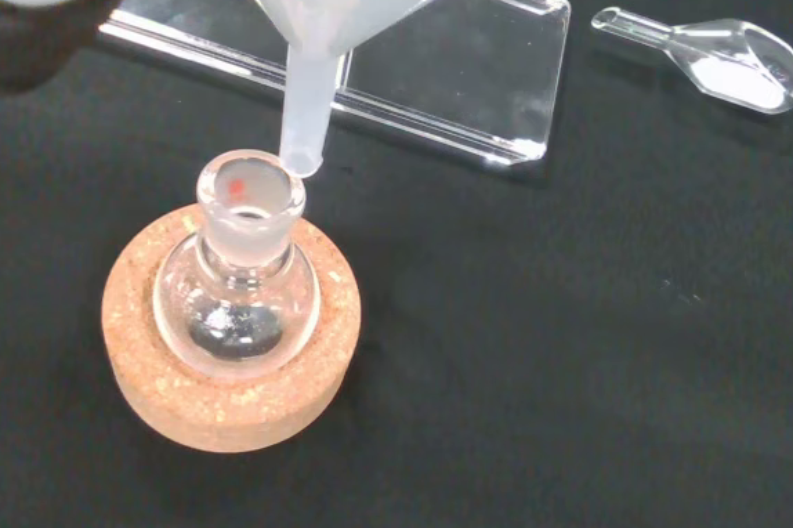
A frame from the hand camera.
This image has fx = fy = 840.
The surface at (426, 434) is 0.0cm above the table.
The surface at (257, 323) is 3.9cm above the table.
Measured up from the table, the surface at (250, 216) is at 7.4cm.
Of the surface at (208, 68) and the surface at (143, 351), the surface at (208, 68) is lower.
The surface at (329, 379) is 2.7cm above the table.
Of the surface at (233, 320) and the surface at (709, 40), the surface at (709, 40) is lower.
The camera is 27.6cm above the table.
